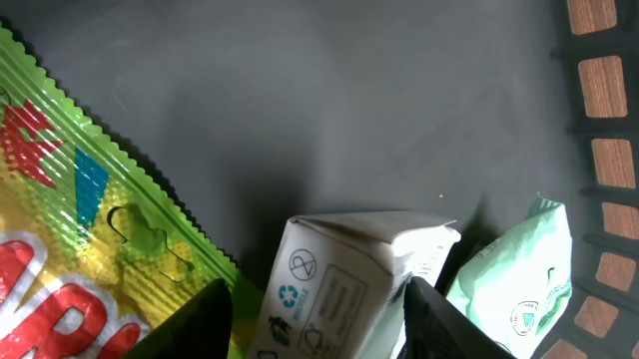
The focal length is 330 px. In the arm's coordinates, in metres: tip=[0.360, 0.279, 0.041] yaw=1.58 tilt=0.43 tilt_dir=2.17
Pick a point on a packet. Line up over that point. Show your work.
Packet: pixel (110, 259)
Where the gripper would land: (317, 294)
Error right in the picture ~ -0.053 m
Error up in the picture ~ 0.014 m
Picture right, in the arm's axes = (cos(yaw), sin(yaw)) = (cos(1.58), sin(1.58)) = (-0.009, 1.000)
Picture up, in the arm's axes = (-sin(yaw), cos(yaw)) = (-1.000, -0.009)
Move = error right * picture right + error up * picture up = -0.053 * (-0.009, 1.000) + 0.014 * (-1.000, -0.009) = (-0.014, -0.053) m
Goal = tip + move = (0.360, 0.279) + (-0.014, -0.053) = (0.346, 0.226) m
Distance to move = sqrt((-0.014)**2 + (-0.053)**2) = 0.055 m
Lined up before the move (within 0.02 m)? 0.055 >= 0.02, so no
